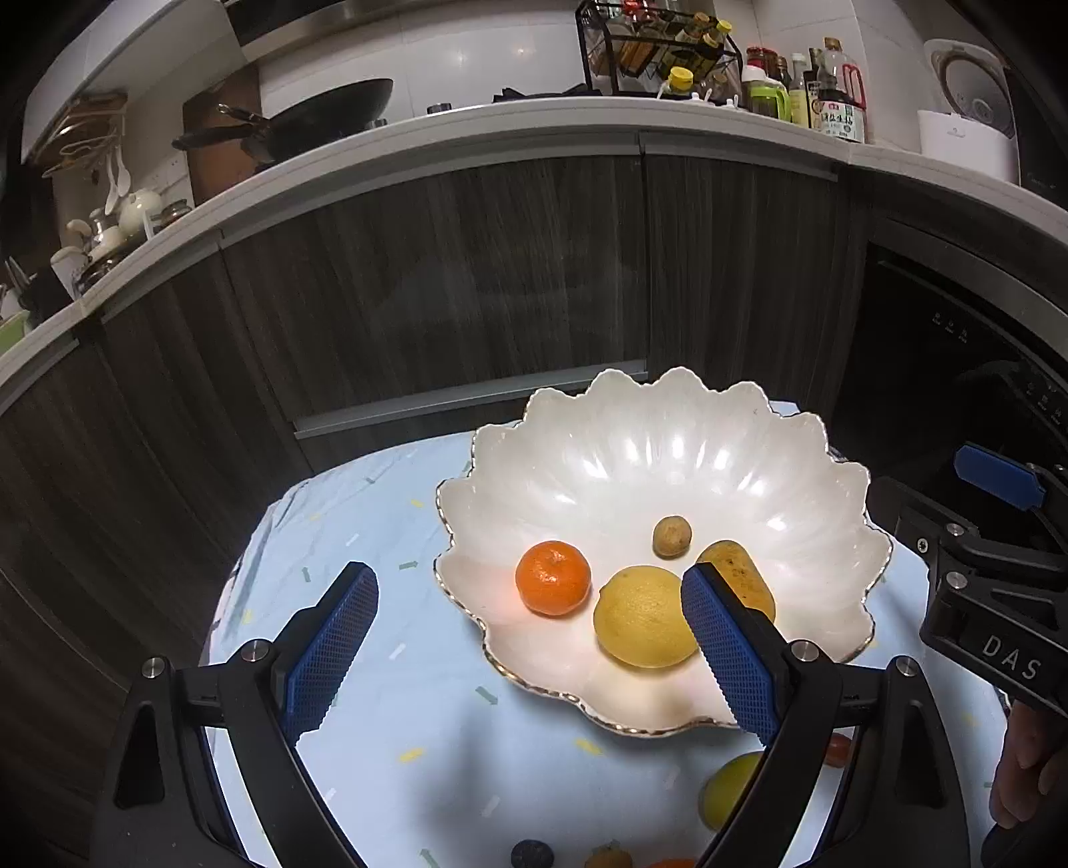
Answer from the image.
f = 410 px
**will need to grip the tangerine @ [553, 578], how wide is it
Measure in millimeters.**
45 mm.

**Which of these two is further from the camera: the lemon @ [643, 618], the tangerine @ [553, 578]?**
The tangerine.

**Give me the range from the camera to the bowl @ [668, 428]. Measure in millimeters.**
332 mm.

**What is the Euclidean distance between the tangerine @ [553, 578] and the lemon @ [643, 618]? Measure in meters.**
0.062 m.

